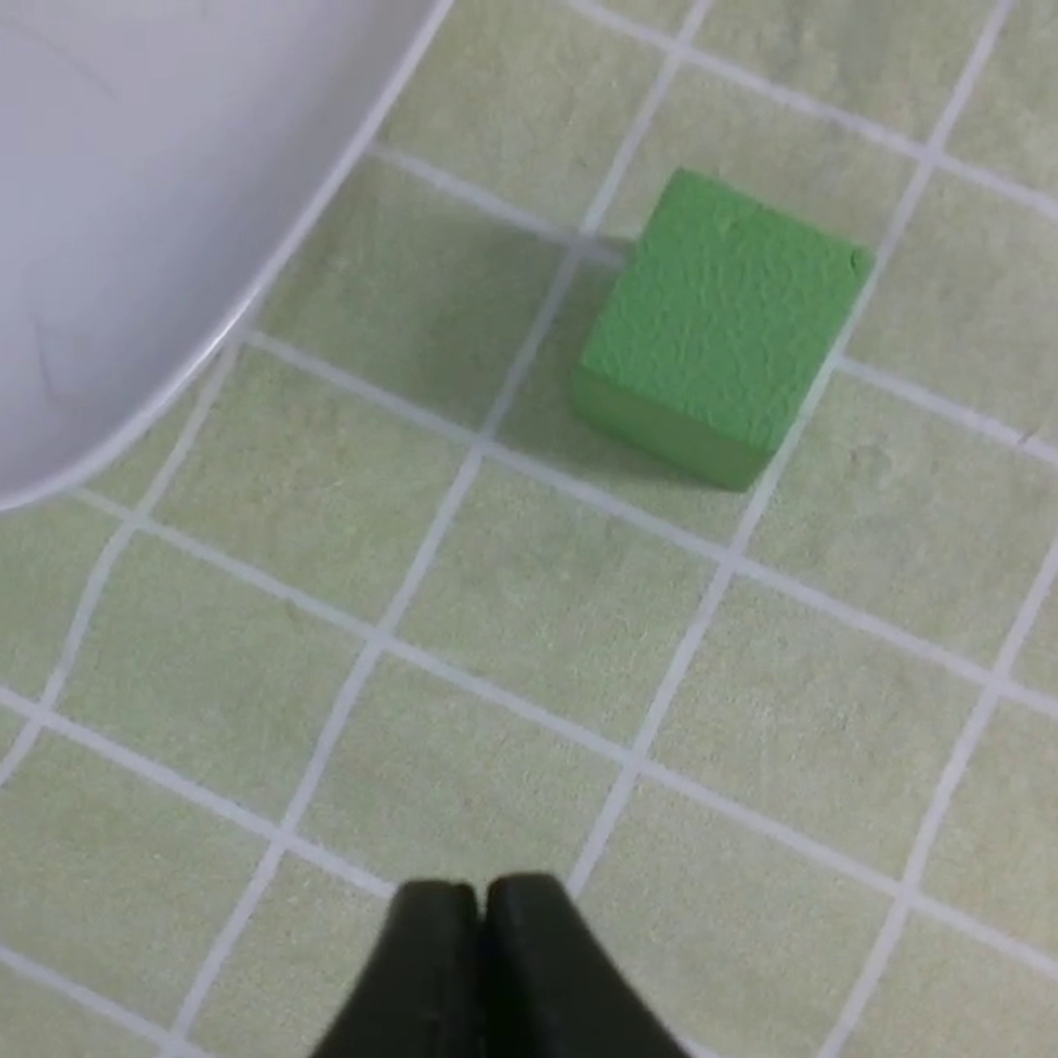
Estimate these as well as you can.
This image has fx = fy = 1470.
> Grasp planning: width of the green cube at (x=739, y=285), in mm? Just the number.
34
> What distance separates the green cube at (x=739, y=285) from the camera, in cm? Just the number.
22.9
